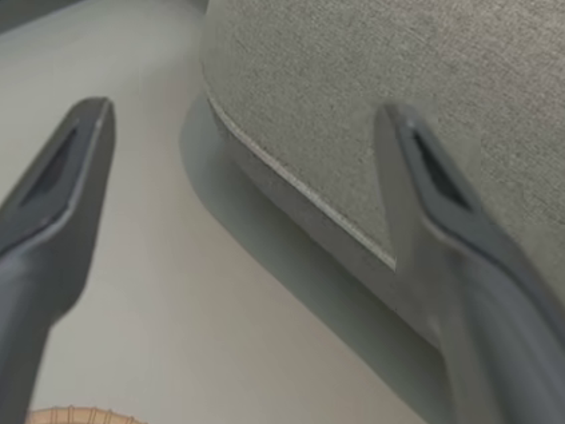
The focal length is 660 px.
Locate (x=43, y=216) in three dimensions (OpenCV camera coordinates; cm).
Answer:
(-2.9, 0.1, 8.0)

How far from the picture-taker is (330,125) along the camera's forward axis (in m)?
0.379

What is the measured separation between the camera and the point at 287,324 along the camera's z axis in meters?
0.501

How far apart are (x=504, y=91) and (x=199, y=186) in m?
0.303

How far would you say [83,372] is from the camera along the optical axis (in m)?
0.439

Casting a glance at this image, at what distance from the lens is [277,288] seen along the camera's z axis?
1.695ft

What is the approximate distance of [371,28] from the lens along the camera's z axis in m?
0.328

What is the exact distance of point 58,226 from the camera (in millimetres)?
80

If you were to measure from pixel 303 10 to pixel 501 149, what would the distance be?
12.6 cm

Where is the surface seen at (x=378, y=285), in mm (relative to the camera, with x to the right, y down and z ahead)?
(63, 46, 448)

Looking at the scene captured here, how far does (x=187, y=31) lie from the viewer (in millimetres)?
656

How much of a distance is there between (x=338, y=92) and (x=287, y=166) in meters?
0.079

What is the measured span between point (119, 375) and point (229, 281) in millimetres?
106

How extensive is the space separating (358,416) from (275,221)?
0.519 ft

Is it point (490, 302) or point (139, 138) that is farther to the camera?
point (139, 138)

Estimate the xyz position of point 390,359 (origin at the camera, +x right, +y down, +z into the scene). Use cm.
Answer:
(7.8, 10.4, 50.8)

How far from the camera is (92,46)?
23.96 inches

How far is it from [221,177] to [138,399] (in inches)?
7.73

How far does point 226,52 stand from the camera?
417 millimetres
